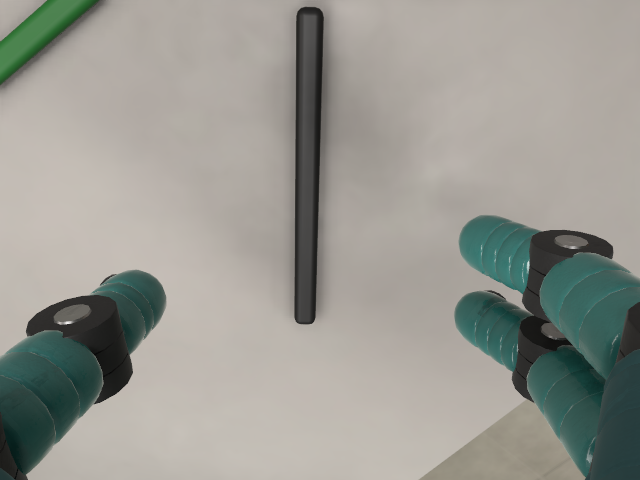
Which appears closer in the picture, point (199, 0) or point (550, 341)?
point (550, 341)

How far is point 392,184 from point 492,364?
13.2 centimetres

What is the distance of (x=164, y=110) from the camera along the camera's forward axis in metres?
0.217

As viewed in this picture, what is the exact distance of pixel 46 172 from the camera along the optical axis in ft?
0.745

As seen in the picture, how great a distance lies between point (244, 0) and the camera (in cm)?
19.9

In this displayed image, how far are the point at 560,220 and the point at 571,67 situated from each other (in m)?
0.077

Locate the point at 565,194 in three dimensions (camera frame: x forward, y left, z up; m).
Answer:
(0.237, -0.127, 0.023)

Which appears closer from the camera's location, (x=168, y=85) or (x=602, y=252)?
(x=602, y=252)

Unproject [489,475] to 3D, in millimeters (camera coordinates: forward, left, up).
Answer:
(1505, -556, -773)

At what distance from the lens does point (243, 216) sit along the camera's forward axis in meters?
0.238

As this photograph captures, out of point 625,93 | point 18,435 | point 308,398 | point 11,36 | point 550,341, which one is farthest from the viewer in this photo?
point 308,398

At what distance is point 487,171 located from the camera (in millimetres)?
231

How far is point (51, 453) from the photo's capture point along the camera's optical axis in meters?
0.299

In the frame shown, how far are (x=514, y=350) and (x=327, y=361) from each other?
0.174 metres

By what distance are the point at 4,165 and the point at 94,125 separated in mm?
51

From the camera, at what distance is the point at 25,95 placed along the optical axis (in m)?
0.213

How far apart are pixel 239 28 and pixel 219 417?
0.225 meters

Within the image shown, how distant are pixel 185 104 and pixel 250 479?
0.809 feet

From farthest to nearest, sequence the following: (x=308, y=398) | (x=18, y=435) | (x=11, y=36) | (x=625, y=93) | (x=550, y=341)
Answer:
(x=308, y=398) > (x=625, y=93) > (x=11, y=36) > (x=550, y=341) > (x=18, y=435)

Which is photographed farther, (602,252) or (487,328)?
(487,328)

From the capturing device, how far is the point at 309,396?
0.935ft

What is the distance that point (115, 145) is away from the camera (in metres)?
0.223

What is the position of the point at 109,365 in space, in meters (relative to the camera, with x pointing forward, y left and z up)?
(0.101, 0.047, -0.028)
